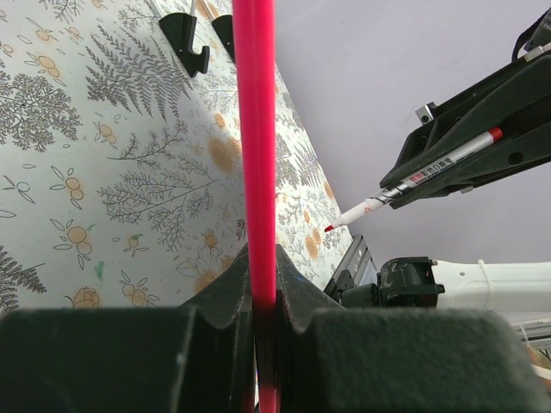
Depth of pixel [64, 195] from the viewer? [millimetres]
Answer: 221 mm
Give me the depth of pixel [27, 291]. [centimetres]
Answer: 18.4 cm
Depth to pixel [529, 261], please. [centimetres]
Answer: 68.0 cm
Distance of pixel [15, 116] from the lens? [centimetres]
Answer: 21.2 cm
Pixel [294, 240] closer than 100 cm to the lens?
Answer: Yes
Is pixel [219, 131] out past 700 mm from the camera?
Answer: No
